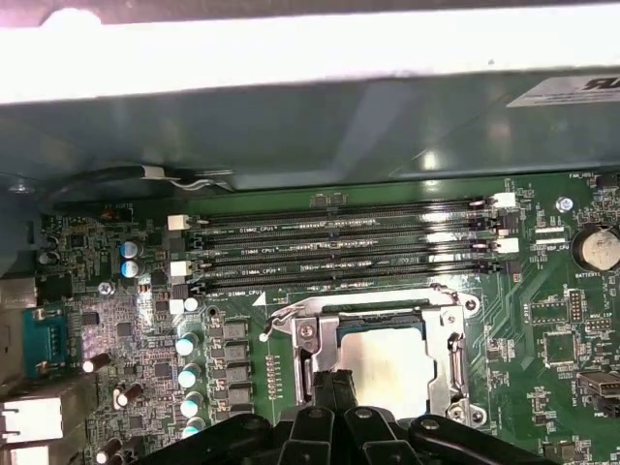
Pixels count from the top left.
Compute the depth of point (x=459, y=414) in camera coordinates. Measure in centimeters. 18.7 cm.
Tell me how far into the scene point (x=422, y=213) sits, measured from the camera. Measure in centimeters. 18.9 cm.
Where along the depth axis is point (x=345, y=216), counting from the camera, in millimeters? 189 mm.
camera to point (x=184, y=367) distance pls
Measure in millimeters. 183 mm.
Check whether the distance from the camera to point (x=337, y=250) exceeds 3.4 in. Yes.
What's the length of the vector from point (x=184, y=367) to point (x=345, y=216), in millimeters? 106 mm.
